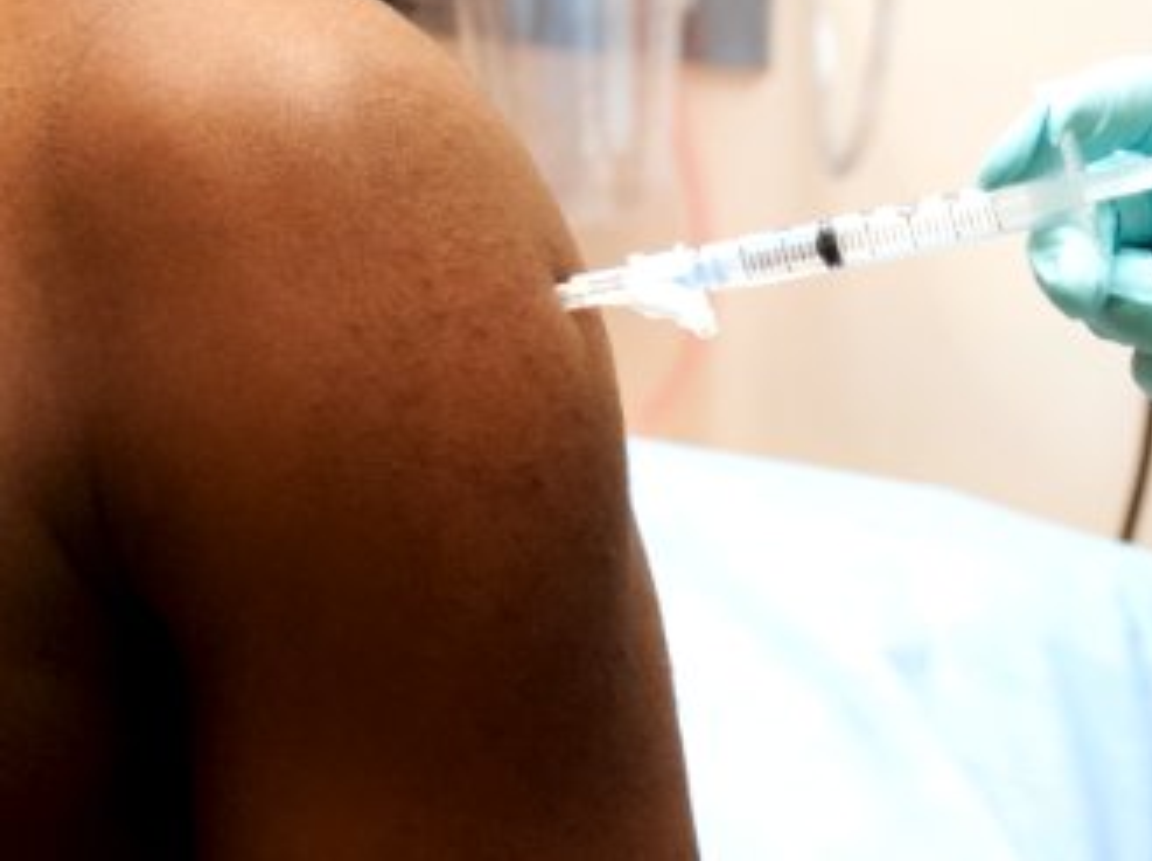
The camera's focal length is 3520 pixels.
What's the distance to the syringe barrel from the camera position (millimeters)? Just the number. 733
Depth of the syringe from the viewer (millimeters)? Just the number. 734
